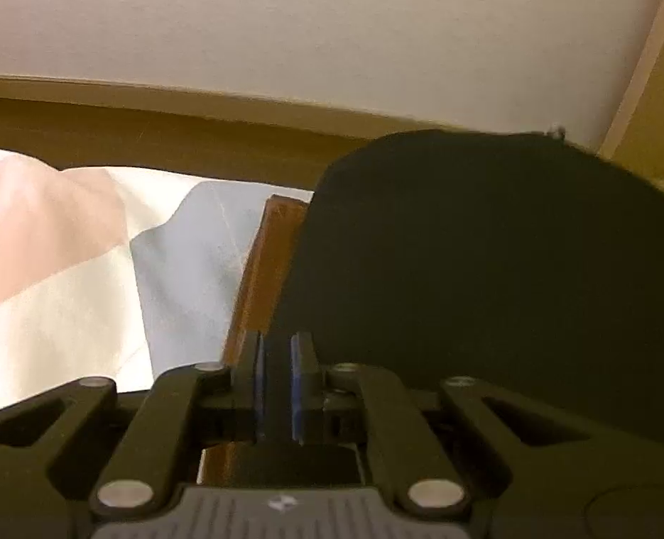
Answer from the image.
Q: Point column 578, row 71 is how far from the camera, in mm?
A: I'd say 1031 mm.
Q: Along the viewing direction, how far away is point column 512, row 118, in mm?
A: 1157 mm or so.
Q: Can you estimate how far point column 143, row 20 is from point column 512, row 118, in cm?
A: 88.0 cm or so.
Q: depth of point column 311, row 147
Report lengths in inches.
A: It's 48.1 in away.
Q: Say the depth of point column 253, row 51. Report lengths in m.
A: About 1.091 m.
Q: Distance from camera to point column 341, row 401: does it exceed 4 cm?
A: yes
